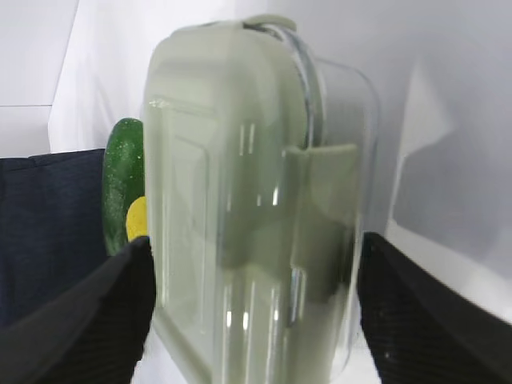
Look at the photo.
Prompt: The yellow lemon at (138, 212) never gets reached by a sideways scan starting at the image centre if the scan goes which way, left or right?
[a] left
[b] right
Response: b

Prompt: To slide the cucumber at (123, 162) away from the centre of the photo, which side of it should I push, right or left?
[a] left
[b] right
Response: b

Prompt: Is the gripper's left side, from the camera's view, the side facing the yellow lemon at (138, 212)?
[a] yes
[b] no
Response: a

